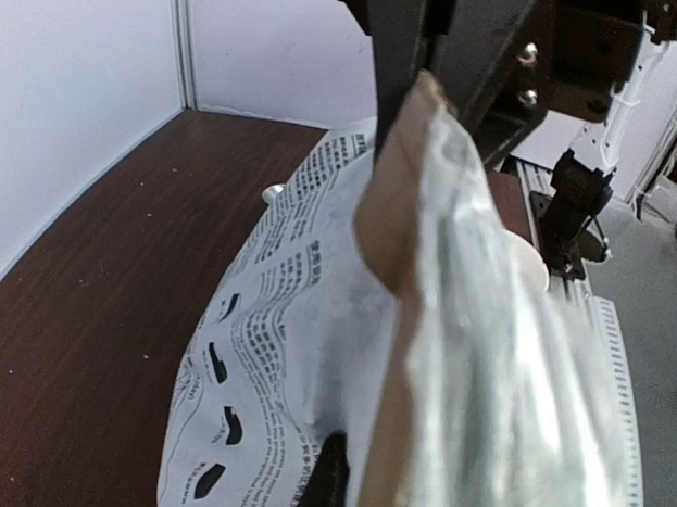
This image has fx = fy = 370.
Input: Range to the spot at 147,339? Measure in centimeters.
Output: 33.6cm
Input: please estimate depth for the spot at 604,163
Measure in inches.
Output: 14.6in
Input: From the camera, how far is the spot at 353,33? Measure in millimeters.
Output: 590mm
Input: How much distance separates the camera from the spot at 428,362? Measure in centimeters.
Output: 6.5cm
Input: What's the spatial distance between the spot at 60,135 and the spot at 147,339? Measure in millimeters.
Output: 380mm
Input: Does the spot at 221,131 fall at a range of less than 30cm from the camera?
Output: no
